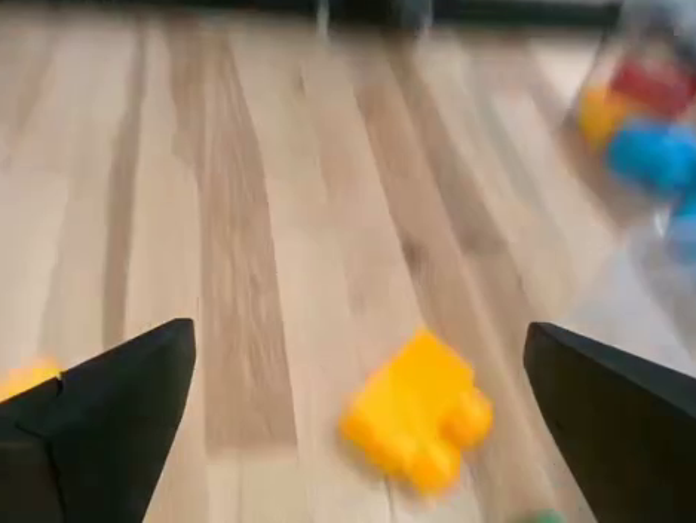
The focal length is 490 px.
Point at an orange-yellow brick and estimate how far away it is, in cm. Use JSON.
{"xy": [417, 416], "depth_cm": 23.5}
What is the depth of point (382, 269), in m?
0.322
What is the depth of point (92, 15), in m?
0.445
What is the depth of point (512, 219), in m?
0.367
